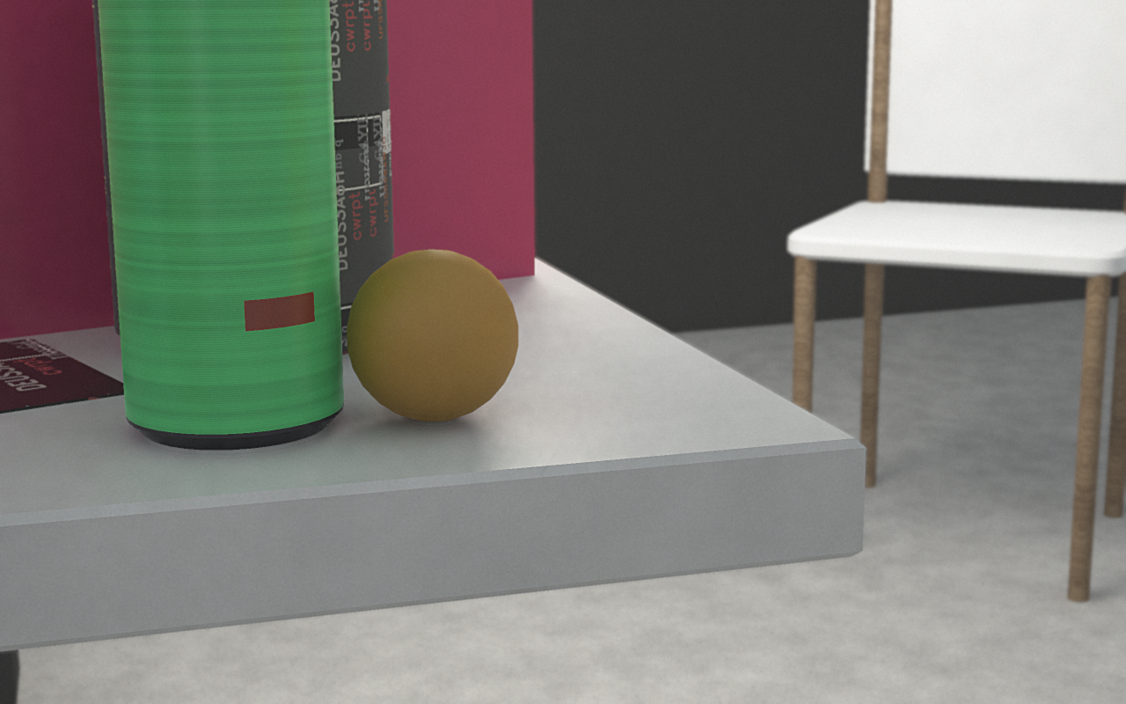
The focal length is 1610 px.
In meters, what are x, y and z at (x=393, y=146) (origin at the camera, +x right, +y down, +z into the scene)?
(-0.060, -0.073, 0.572)

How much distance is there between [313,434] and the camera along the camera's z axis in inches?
15.43

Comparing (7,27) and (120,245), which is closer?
(120,245)

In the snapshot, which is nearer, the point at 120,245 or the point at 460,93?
the point at 120,245

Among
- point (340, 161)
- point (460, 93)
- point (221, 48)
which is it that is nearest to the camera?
point (221, 48)

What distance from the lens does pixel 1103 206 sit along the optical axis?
4.144 m

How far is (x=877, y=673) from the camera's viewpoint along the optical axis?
1.886 m

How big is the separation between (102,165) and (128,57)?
6.35 inches

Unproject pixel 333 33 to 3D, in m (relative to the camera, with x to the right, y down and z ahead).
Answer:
(-0.064, -0.090, 0.453)

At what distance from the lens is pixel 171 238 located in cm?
36.6

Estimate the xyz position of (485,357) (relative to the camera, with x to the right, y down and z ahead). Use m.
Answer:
(-0.019, 0.001, 0.387)

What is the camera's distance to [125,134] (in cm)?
36.6

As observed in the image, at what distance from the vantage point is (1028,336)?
3.737 meters

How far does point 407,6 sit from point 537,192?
3052mm

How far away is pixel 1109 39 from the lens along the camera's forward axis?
231.9 cm

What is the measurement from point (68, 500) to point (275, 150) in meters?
0.090

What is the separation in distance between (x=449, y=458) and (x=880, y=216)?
6.702 ft

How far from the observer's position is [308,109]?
37.2 cm

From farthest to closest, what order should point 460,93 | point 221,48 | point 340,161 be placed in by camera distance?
point 460,93, point 340,161, point 221,48

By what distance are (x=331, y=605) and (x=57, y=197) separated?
214mm

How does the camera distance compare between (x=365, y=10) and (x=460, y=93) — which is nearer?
(x=365, y=10)

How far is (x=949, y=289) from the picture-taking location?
403.4 centimetres

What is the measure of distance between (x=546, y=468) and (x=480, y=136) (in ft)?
0.824
